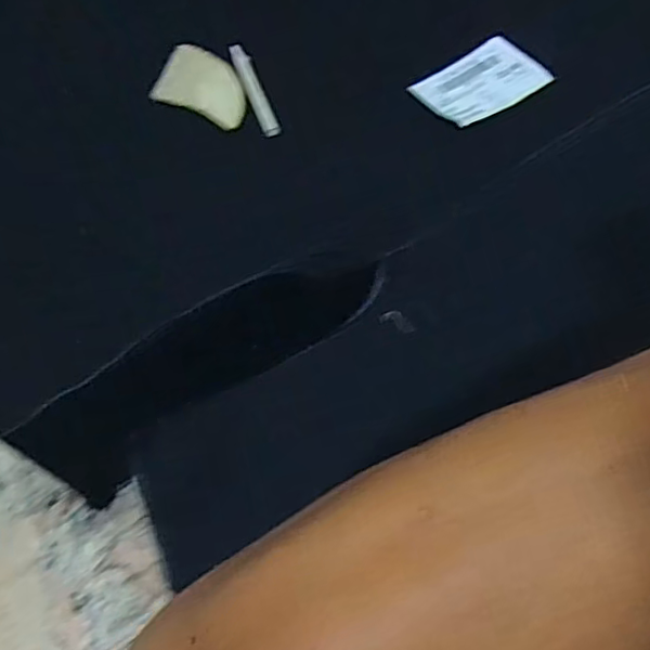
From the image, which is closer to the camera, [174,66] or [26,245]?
[26,245]

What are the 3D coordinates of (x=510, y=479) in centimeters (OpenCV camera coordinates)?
(4.2, 3.5, 14.7)

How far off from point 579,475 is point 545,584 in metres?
0.024

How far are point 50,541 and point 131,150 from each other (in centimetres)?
34.8

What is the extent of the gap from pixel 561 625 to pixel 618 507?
0.028m

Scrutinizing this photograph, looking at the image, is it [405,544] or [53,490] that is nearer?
[405,544]

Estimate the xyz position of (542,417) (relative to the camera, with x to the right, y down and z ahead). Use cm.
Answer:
(5.1, 2.2, 15.3)

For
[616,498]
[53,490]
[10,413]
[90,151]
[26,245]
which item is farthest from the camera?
[53,490]

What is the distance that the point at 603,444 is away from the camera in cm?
14.3

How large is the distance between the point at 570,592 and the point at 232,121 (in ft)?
1.664

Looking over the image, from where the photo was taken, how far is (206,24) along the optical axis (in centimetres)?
62.3

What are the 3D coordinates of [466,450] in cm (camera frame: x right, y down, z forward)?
(3.4, 3.0, 15.6)

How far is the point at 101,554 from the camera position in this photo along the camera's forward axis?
1.878 ft

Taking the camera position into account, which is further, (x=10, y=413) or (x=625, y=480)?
(x=10, y=413)

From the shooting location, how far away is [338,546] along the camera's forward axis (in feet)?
0.497

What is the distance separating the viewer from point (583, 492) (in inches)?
5.54

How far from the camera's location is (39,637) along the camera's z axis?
0.538 meters

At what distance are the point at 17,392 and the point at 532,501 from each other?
15.88 inches

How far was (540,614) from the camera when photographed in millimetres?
138

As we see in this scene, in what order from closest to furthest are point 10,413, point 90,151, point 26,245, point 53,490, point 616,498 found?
point 616,498 → point 10,413 → point 26,245 → point 90,151 → point 53,490

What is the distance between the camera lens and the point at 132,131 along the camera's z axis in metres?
0.560

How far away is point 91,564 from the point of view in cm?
56.7

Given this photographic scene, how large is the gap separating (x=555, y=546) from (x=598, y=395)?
36 mm
